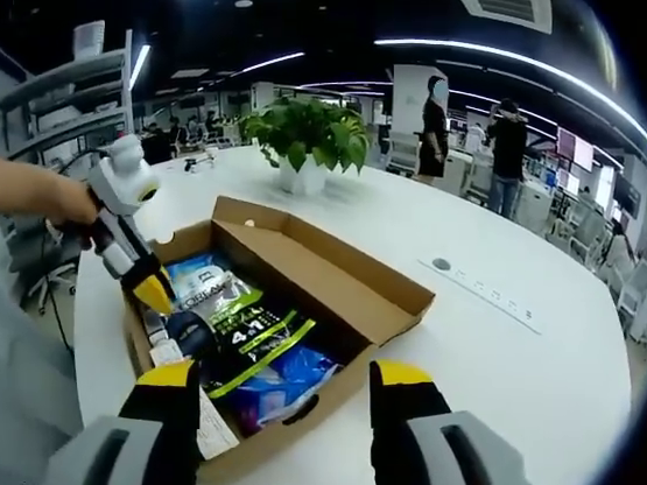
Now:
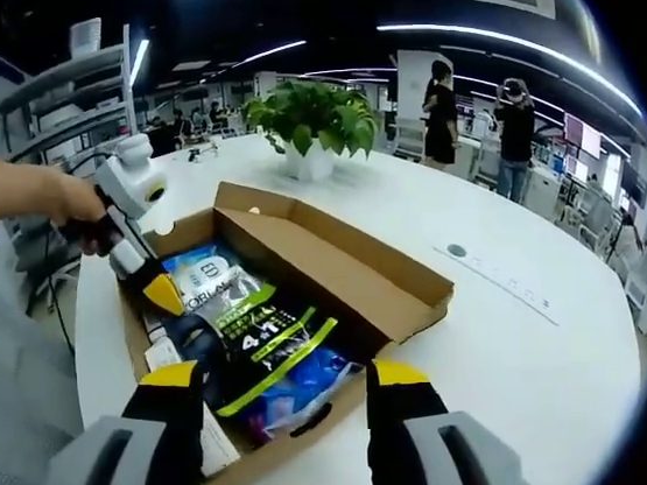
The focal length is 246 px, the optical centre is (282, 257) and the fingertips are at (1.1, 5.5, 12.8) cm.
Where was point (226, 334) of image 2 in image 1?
[218, 329]
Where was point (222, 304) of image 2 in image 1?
[215, 304]
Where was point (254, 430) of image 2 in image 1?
[247, 423]
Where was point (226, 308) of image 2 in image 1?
[219, 307]
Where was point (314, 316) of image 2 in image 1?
[295, 317]
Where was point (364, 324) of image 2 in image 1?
[347, 329]
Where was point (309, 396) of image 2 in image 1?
[298, 392]
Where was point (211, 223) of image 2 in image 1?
[209, 234]
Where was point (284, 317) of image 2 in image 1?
[269, 317]
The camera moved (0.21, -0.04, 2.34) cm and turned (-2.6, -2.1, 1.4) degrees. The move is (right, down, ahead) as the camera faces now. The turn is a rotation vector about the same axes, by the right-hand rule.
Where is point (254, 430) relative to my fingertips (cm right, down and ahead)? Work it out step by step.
Same point in image 1: (247, 423)
Lens distortion: too large to triangulate
Depth ≈ 13.7 cm
Right of the camera ≈ -1.9 cm
Down from the camera ≈ 11.9 cm
Offset = (right, down, depth) - fingertips = (-1.9, 11.9, 13.7) - (1.1, 5.5, 12.8) = (-3.0, 6.4, 0.9) cm
If I closed now, would that point be between the fingertips? no
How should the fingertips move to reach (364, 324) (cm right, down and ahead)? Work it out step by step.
Same point in image 1: (347, 329)
Lens distortion: small
Corrected for the turn = (347, 329) rotated by (2.6, 2.1, -1.4) degrees = (358, 316)
Parallax in y = 316 - 324 = -8 px, too small to triangulate
Depth ≈ 16.4 cm
Right of the camera ≈ 5.8 cm
Down from the camera ≈ 4.8 cm
Offset = (right, down, depth) - fingertips = (5.8, 4.8, 16.4) - (1.1, 5.5, 12.8) = (4.7, -0.7, 3.6) cm
If I closed now, would that point be between the fingertips? no
